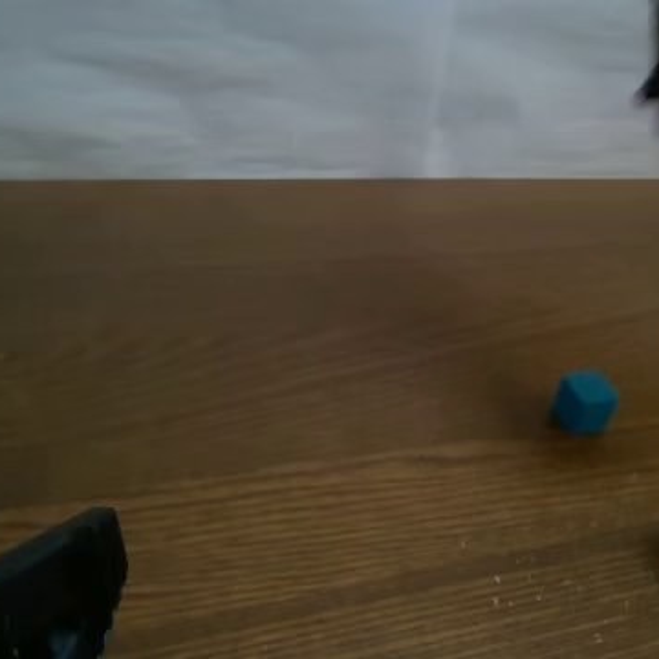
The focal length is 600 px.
What's the depth to the blue cube at 583,401 in inches? Roughly is fine.

14

